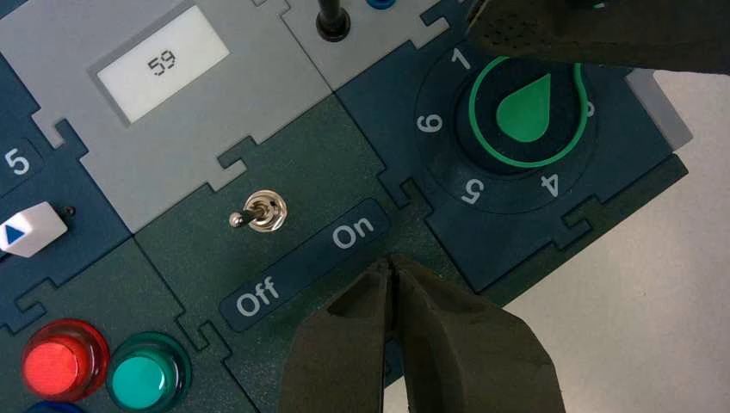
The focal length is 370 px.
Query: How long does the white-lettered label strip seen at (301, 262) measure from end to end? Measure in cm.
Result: 7.7 centimeters
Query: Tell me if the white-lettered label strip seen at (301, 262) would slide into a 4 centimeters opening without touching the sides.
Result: yep
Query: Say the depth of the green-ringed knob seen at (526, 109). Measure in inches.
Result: 5.0 inches
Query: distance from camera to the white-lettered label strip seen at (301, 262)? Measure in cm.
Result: 15.0 centimeters
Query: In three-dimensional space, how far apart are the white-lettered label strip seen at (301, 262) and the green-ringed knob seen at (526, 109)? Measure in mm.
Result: 101 millimeters
